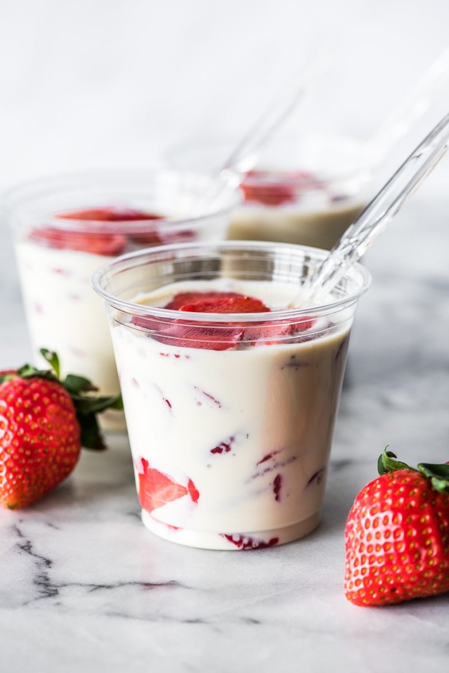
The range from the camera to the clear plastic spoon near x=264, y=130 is 62.2 cm.
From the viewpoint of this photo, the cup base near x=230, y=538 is 45.5 cm away.
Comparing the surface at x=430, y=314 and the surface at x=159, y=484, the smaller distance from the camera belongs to the surface at x=159, y=484.
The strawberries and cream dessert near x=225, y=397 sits 43.5 cm from the camera.
